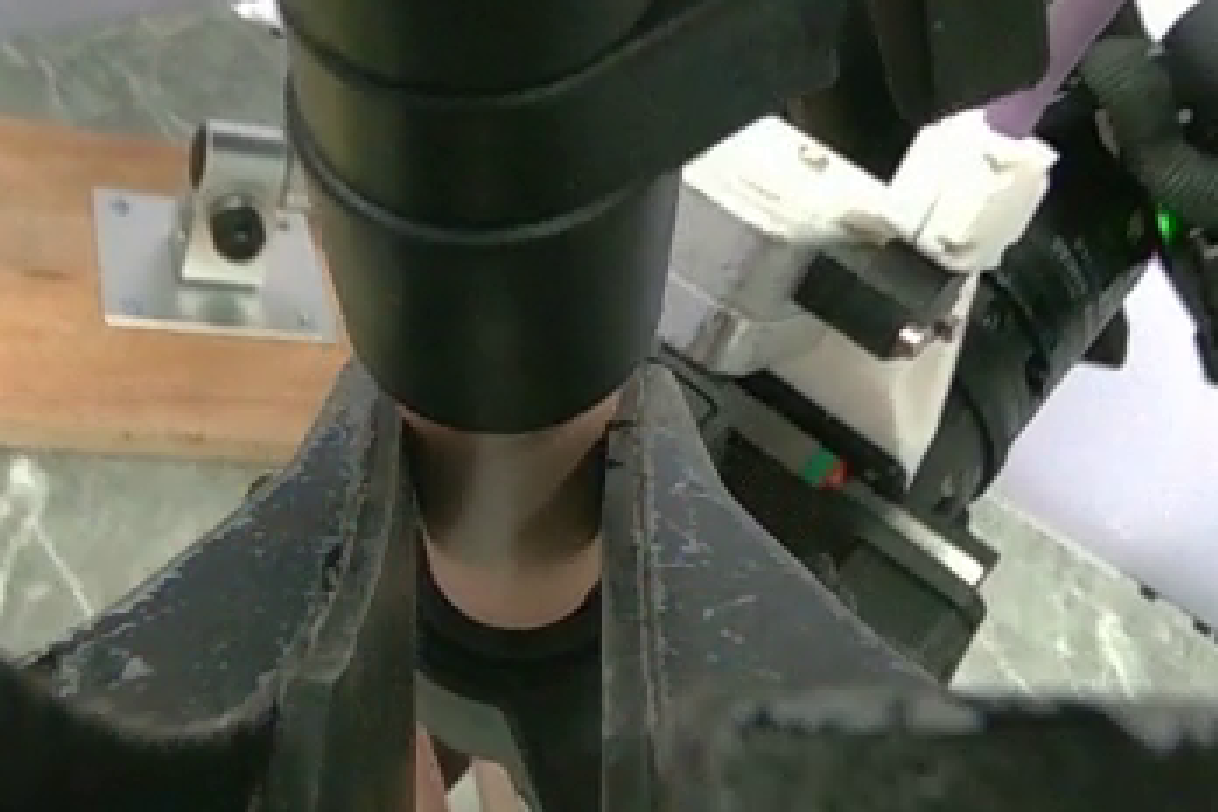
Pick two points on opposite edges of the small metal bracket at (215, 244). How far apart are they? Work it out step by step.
True size ~ 8.7 cm
Edge pixels: (215, 124), (215, 330)
Size in the image = 330 - 124 = 206 px
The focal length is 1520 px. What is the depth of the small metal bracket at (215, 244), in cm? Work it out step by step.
Depth = focal length * true size / size in the image = 1520 * 8.7 / 206 = 64.2 cm
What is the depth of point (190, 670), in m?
0.074
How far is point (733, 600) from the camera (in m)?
0.086
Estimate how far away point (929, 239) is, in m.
0.217
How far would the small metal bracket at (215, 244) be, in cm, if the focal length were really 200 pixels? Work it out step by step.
Depth = focal length * true size / size in the image = 200 * 8.7 / 206 = 8.4 cm
